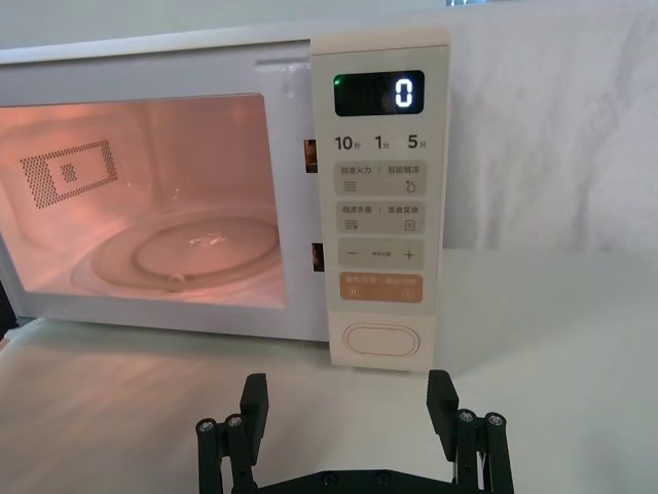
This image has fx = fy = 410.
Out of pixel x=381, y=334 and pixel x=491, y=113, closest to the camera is pixel x=381, y=334.
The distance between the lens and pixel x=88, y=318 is 39.1 cm.
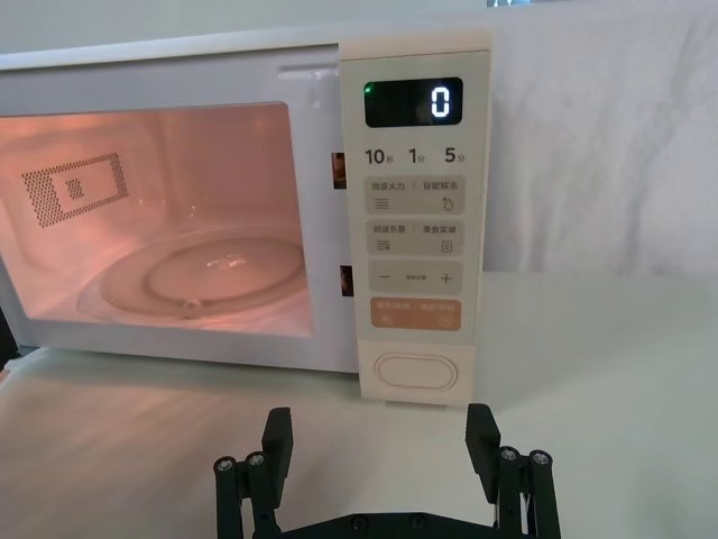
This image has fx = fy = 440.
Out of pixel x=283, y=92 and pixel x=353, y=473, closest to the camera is pixel x=283, y=92.
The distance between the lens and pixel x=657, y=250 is 58.0 cm.
